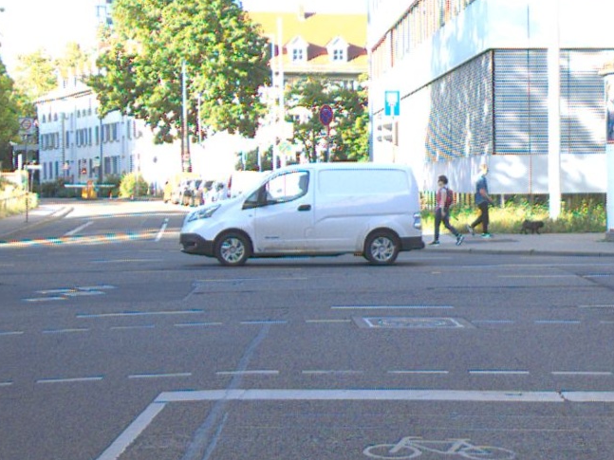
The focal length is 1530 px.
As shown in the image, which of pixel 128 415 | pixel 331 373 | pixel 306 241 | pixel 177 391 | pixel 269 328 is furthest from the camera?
pixel 306 241

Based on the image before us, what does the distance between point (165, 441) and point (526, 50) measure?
38.6 meters

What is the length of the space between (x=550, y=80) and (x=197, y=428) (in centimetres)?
3828

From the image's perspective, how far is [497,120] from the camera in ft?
153

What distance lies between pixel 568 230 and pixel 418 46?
100ft

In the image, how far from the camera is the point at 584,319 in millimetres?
16801

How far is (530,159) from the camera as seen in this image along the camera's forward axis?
46.7m

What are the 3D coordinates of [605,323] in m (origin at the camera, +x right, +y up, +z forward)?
(3.22, -0.97, 16.32)

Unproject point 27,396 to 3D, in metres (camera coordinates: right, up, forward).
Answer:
(-2.12, -1.21, 11.97)

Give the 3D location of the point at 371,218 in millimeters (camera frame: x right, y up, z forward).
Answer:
(1201, 202, 28237)

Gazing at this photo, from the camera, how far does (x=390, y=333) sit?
1540cm

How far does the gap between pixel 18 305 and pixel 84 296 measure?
59.9 inches

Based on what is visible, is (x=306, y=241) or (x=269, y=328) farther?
(x=306, y=241)

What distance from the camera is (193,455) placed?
29.5ft

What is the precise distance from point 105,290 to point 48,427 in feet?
40.1

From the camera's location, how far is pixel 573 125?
46.8 m

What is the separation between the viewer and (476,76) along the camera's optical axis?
165 ft

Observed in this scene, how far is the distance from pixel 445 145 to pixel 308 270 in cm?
3386

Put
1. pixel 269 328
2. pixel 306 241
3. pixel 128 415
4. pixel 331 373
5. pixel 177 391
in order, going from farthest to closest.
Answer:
pixel 306 241 → pixel 269 328 → pixel 331 373 → pixel 177 391 → pixel 128 415

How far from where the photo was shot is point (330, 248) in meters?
28.2

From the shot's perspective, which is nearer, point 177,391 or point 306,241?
point 177,391

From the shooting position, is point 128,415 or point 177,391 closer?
point 128,415

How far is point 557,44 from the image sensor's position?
1680 inches
